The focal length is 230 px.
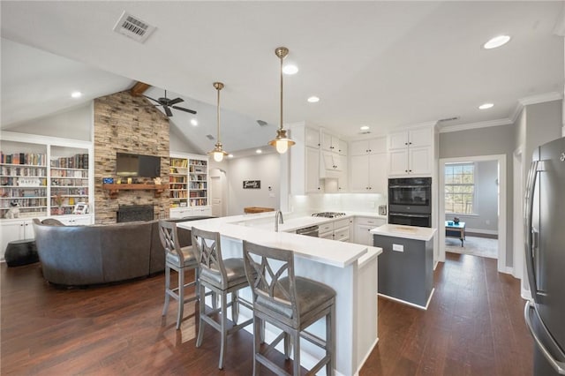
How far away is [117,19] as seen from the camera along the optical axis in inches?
65.2

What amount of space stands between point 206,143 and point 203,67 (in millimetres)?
6309

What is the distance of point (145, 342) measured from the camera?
222cm

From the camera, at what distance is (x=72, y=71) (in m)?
3.98

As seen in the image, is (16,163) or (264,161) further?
(264,161)

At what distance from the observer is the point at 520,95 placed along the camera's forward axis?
122 inches

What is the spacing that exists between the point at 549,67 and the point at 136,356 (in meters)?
4.89

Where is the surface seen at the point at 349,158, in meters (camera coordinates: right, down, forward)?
(1.64, -0.73, 5.68)

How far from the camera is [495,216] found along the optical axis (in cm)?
687

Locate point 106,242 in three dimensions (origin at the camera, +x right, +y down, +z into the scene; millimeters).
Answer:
(-2615, 806, 3439)

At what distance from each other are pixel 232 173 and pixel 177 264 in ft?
24.9

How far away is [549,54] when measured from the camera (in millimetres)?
2145

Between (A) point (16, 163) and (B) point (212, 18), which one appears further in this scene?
(A) point (16, 163)

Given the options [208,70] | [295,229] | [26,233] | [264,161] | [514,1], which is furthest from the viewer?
[264,161]

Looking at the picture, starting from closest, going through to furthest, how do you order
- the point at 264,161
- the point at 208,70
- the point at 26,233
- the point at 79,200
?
1. the point at 208,70
2. the point at 26,233
3. the point at 79,200
4. the point at 264,161

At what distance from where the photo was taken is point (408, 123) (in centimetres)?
430

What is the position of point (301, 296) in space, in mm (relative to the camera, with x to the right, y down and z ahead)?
(129, 737, 1578)

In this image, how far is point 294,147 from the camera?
14.6 feet

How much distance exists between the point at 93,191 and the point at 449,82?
25.5ft

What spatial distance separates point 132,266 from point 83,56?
289 centimetres

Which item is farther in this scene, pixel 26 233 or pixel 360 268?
pixel 26 233

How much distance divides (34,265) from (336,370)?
573 cm

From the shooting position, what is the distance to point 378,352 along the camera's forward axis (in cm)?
209
